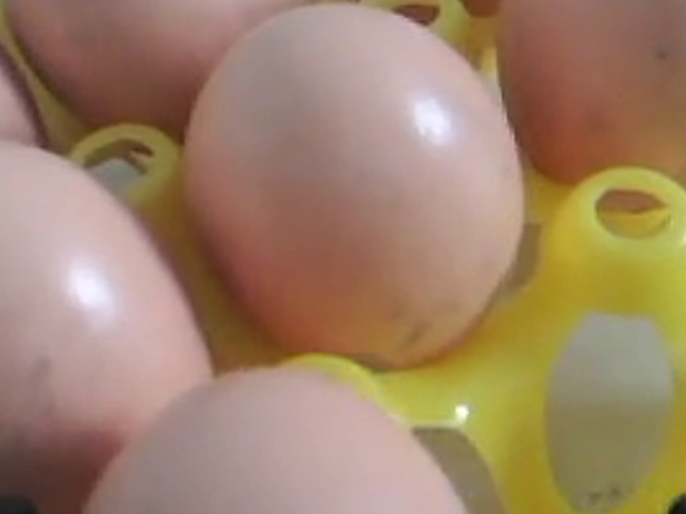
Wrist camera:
Q: Identify whichever of the point at [344, 233] and the point at [175, 54] lies farther from the camera.
A: point at [175, 54]
Q: Compute the depth of the point at [259, 67] in camera coordinates. Measure in mm.
A: 142
Q: What's the range from the camera to the point at [223, 108] (mm)?
A: 143
Q: Estimate how far from the lens the point at [551, 297] is. Measure in mm.
A: 146
Q: Q: distance between the point at [223, 108] and the point at [175, 54] (mm)?
A: 21
